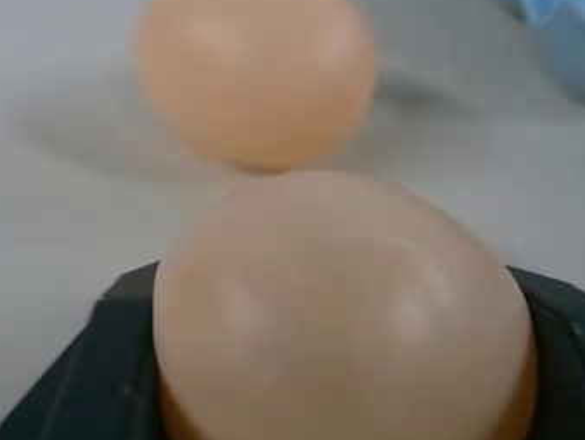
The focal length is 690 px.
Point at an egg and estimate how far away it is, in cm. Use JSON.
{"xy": [347, 357], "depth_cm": 7.1}
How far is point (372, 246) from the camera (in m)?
0.08
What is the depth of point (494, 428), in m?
0.07
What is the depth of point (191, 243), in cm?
8.2
